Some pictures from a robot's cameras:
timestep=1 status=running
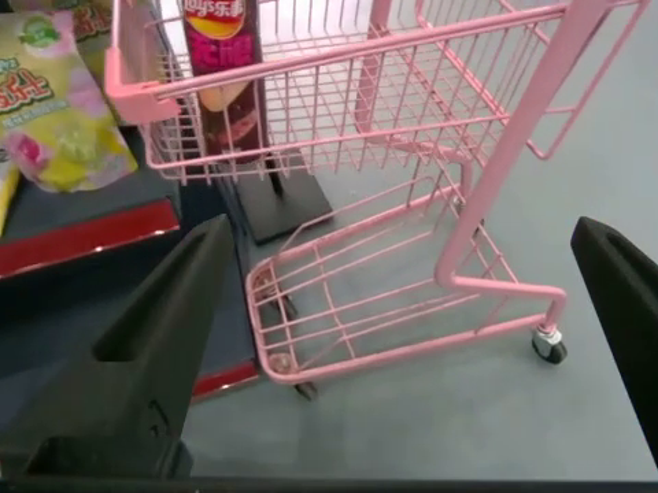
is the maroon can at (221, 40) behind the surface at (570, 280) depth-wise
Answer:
No.
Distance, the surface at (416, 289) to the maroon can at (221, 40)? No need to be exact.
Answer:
81 cm.
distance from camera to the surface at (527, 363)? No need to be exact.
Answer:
98 cm.
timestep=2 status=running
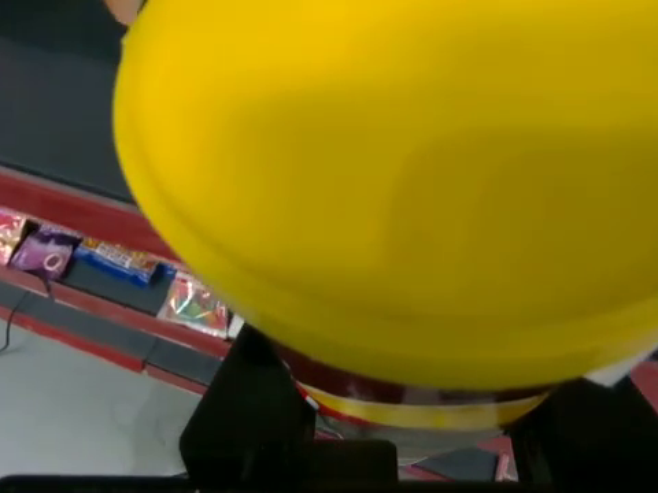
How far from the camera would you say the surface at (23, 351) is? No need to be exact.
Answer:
131 cm.
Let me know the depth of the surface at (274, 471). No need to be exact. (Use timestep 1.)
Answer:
90 cm.
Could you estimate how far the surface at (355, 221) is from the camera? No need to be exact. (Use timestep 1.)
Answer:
122 cm.
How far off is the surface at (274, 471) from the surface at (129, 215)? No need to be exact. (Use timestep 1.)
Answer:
59 cm.
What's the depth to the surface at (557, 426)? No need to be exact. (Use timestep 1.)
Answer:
91 cm.
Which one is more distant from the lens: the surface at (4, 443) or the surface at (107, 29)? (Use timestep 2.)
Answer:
The surface at (4, 443).
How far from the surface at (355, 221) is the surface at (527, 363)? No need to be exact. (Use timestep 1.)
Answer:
55 cm.
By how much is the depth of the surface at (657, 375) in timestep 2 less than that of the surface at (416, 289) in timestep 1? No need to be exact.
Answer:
81 cm.
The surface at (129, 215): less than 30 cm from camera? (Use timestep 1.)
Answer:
No.
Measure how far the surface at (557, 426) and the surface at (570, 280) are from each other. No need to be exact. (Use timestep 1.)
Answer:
37 cm.
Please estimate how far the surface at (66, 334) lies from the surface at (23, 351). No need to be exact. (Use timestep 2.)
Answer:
18 cm.
